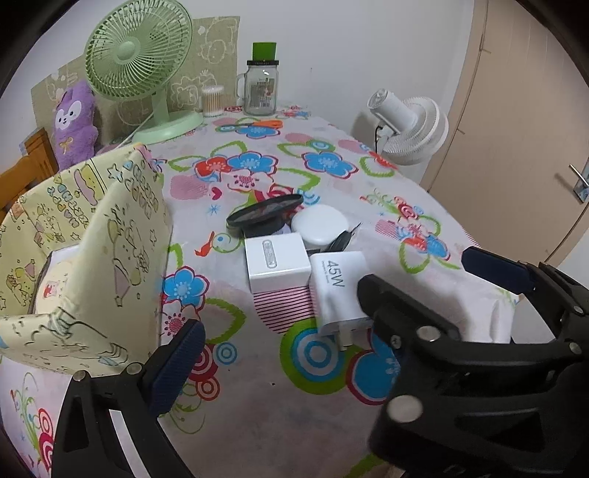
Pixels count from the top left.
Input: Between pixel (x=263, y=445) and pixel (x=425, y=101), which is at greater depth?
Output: Pixel (x=425, y=101).
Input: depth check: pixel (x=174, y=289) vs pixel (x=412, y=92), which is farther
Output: Pixel (x=412, y=92).
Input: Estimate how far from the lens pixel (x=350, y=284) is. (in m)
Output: 0.153 meters.
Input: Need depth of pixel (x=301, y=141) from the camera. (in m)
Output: 0.355 meters.
